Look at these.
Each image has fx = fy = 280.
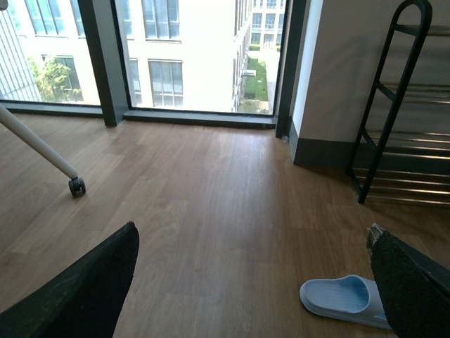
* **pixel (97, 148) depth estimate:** 121.2cm
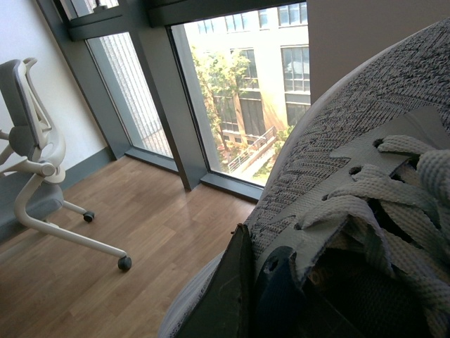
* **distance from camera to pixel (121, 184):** 176.0cm
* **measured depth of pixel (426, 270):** 7.2cm
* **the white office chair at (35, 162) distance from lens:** 92.6cm
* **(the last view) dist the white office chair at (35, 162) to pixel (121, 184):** 84.0cm
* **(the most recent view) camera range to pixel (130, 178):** 181.0cm
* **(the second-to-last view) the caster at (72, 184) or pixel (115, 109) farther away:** pixel (115, 109)
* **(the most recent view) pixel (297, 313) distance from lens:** 6.2cm
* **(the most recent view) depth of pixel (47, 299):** 110.8cm
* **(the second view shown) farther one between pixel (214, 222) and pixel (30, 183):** pixel (214, 222)
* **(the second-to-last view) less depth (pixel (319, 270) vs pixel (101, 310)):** pixel (101, 310)
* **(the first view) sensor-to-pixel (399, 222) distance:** 81.5cm
